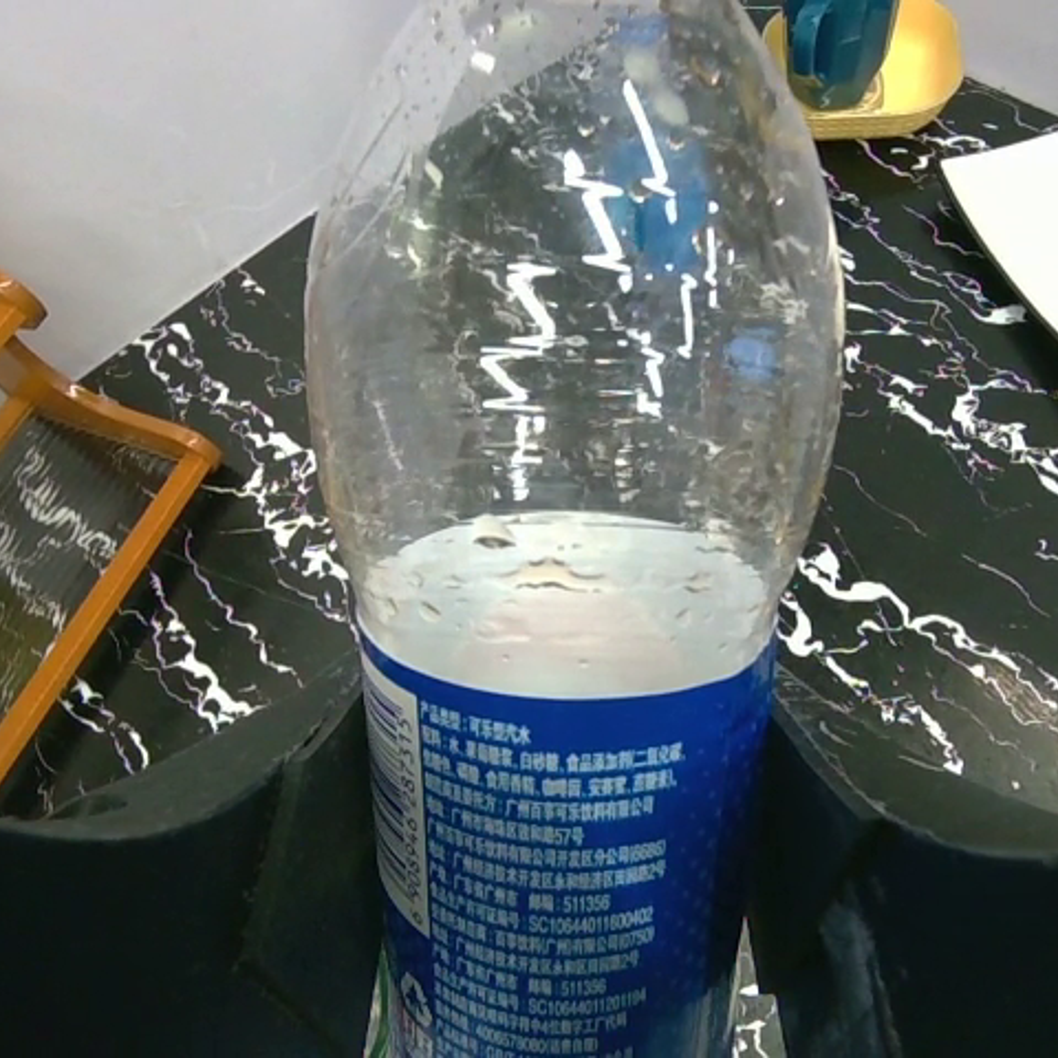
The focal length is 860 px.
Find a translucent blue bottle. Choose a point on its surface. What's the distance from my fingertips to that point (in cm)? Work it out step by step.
Where the fingertips would meet: at (574, 648), depth ≈ 14.9 cm
Translucent blue bottle: at (574, 292), depth ≈ 8.4 cm
Forward = object depth - fingertip depth = 8.4 - 14.9 = -6.5 cm
Right of the fingertips ≈ 0.1 cm
Down from the fingertips ≈ -4.3 cm
Distance = sqrt(forward^2 + right^2 + down^2) = sqrt((-6.5)^2 + 0.1^2 + (-4.3)^2) = 7.8 cm
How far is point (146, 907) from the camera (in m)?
0.053
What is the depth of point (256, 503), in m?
0.573
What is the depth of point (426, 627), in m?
0.088
